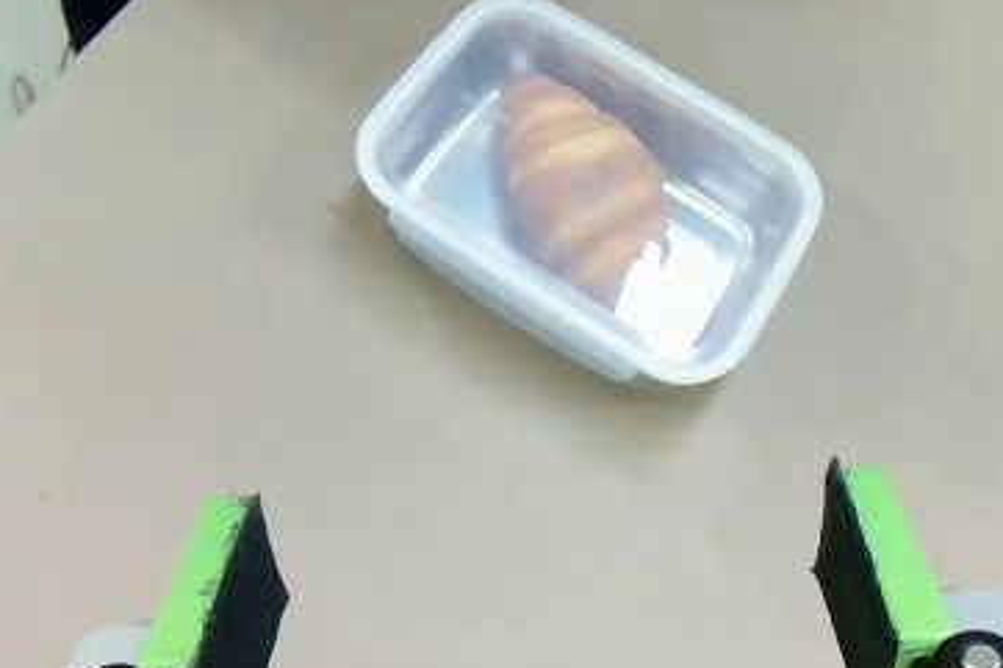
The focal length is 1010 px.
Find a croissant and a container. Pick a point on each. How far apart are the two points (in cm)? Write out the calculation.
Croissant: at (586, 184), depth: about 45.2 cm
Container: at (536, 148), depth: about 46.3 cm
Offset in the image plane: about 2.8 cm
Depth offset = 46.3 - 45.2 = 1.1 cm
Total distance = sqrt(offset in the image plane^2 + depth offset^2) = sqrt(2.8^2 + 1.1^2) = 3.0 cm
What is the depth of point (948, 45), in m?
0.57
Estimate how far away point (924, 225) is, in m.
0.51
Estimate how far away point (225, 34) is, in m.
0.52
